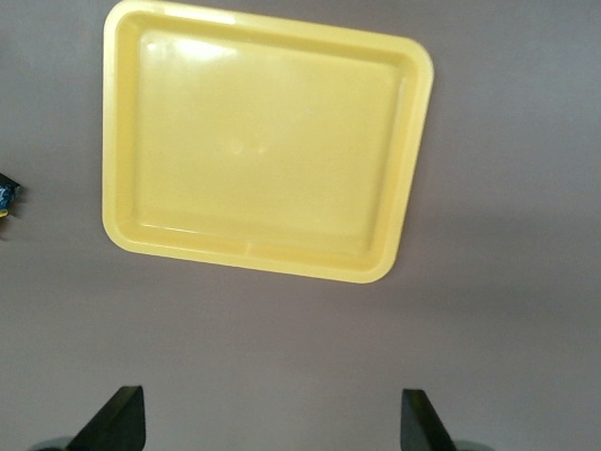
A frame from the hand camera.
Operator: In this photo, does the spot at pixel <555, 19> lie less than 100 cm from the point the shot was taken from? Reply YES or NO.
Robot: YES.
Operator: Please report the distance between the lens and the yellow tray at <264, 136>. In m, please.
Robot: Maybe 0.493 m.
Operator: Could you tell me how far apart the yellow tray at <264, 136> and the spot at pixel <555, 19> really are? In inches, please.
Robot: Estimated: 12.9 in.
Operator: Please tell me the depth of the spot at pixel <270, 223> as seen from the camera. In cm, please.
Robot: Close to 51.9 cm.
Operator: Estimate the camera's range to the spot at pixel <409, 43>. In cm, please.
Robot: Estimated at 44.4 cm.
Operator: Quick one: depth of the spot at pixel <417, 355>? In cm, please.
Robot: Approximately 55.8 cm.
